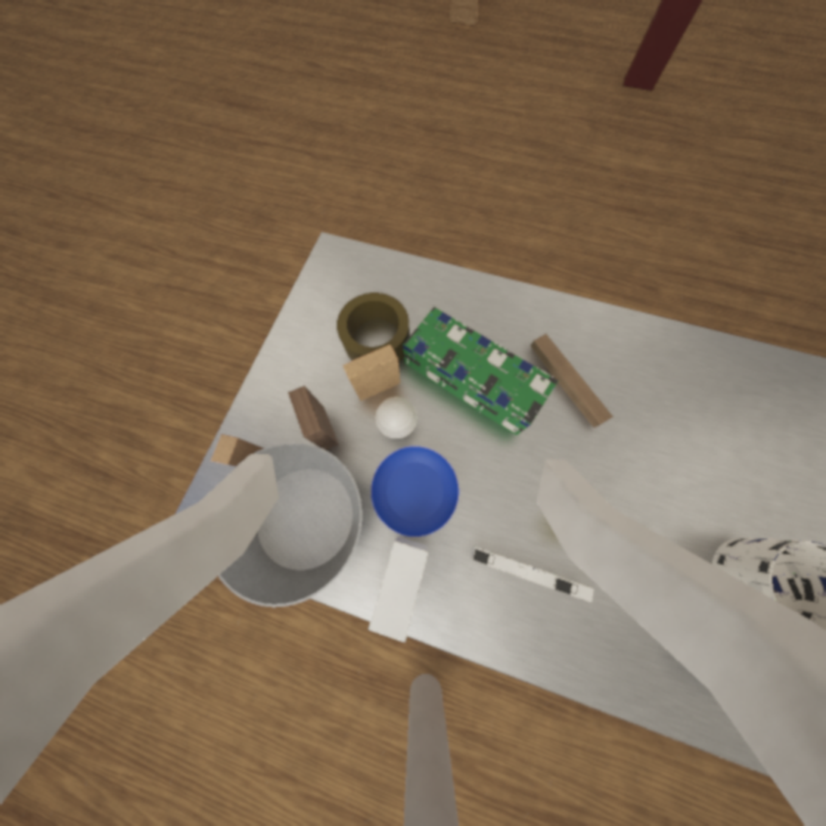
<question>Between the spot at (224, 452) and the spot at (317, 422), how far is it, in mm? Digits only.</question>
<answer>115</answer>
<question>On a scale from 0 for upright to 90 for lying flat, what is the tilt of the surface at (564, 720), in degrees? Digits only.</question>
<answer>90</answer>
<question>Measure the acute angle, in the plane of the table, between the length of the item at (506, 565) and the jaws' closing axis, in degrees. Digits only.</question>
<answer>18</answer>
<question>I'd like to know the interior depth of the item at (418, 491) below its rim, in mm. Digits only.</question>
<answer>23</answer>
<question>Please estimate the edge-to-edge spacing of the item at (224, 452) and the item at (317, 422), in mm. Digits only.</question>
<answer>74</answer>
